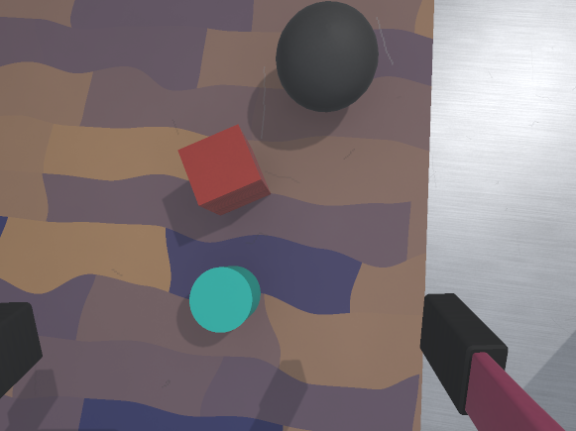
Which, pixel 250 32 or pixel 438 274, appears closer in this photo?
pixel 438 274

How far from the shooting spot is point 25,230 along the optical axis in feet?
0.55

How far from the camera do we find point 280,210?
6.31 inches

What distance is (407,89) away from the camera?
16.3 cm

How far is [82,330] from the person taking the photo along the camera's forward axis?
0.525 feet

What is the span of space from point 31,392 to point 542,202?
0.24 m

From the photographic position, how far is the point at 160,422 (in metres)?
0.15

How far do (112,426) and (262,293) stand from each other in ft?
0.29

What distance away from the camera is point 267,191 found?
0.504ft

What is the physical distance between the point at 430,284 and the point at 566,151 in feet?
0.28

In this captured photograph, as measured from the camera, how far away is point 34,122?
17.5 cm

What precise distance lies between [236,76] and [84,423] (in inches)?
6.86

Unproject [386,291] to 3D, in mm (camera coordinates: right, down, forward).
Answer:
(43, 33, 152)

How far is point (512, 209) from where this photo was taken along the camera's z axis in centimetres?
15.3

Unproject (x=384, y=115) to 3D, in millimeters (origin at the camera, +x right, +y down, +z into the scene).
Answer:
(45, -47, 162)
